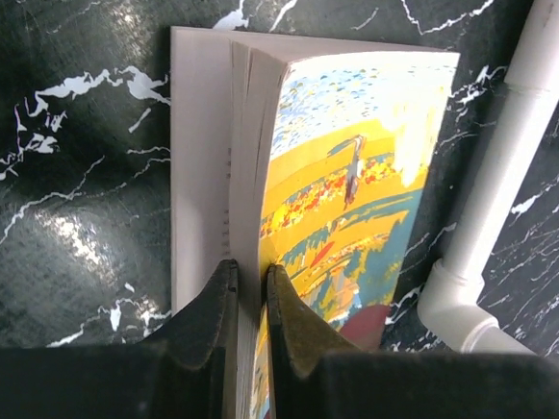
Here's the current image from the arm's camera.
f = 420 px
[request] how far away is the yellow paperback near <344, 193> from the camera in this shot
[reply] The yellow paperback near <344, 193> sits about 18.2 centimetres away.
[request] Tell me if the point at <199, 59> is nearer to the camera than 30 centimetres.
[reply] yes
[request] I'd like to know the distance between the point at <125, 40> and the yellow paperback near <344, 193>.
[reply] 10.4 centimetres or so.
